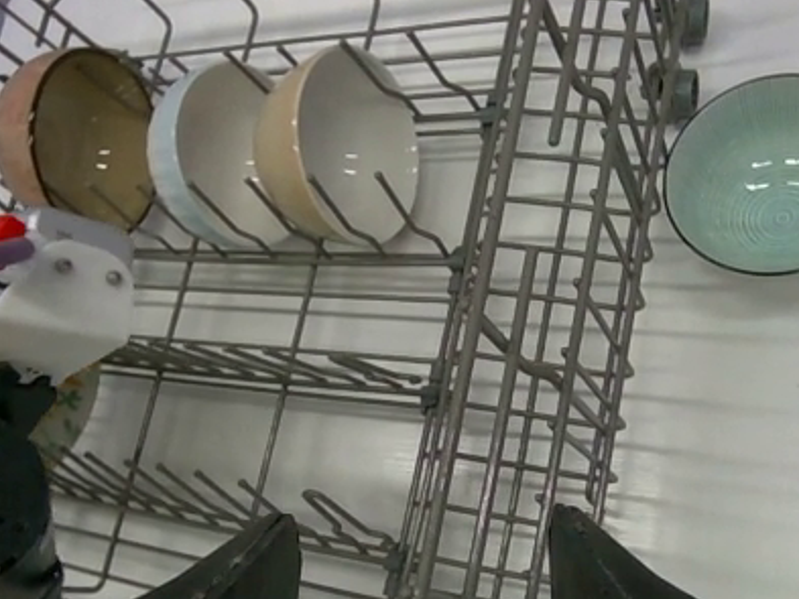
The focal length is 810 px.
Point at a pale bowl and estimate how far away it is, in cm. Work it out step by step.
Location: (210, 143)
Opposite edges: (203, 65), (223, 247)
Apparent span = sqrt((223 - 203)^2 + (247 - 65)^2) = 183 px
Real span: about 11.1 cm
Distance = focal length * real span / apparent span = 810 * 11.1 / 183 = 49.1 cm
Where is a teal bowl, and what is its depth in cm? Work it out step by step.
Location: (781, 173)
Opposite edges: (781, 76), (781, 273)
Apparent span = 273 - 76 = 197 px
Real span: about 10.5 cm
Distance = focal length * real span / apparent span = 810 * 10.5 / 197 = 43.2 cm
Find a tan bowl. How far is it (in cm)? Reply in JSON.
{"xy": [342, 143], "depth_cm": 48.6}
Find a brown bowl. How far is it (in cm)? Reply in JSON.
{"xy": [68, 132], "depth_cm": 56.1}
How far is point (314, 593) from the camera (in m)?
0.510
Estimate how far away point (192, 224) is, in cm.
51.8
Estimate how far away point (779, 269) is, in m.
0.411
